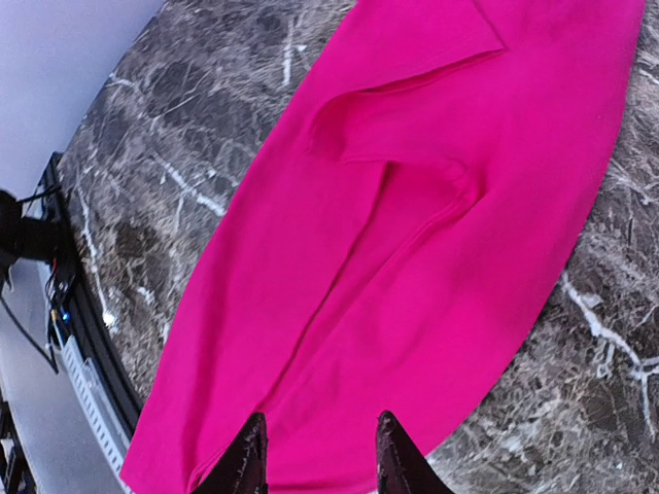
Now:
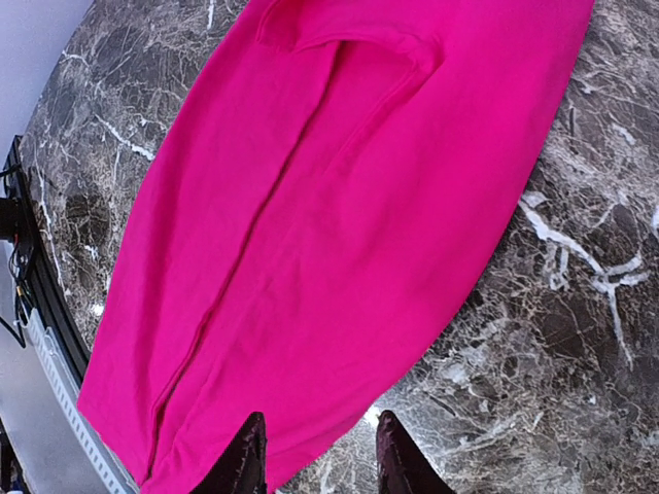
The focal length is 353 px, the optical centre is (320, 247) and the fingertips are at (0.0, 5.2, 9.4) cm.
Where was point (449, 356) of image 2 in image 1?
[508, 430]
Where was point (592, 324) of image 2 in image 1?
[626, 406]
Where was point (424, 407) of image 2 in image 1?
[482, 470]
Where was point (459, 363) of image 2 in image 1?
[516, 436]
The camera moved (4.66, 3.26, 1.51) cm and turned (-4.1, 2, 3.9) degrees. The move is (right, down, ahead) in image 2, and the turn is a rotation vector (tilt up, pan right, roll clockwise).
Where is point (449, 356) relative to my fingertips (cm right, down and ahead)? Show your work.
Match in image 1: (508, 430)
Lens distortion: too large to triangulate
Depth ~ 16.5 cm
Right of the camera ~ 6.5 cm
Down from the camera ~ 5.5 cm
From the fingertips = (right, down, depth) - fingertips = (6.5, 5.5, 16.5) - (0.0, 5.2, 9.4) = (6.5, 0.3, 7.1) cm
Between the fingers? no
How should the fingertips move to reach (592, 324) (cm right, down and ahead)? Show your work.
Match in image 1: (626, 406)
Lens distortion: too large to triangulate
Depth ~ 13.5 cm
Right of the camera ~ 13.4 cm
Down from the camera ~ 3.8 cm
From the fingertips = (right, down, depth) - fingertips = (13.4, 3.8, 13.5) - (0.0, 5.2, 9.4) = (13.4, -1.4, 4.1) cm
Between the fingers? no
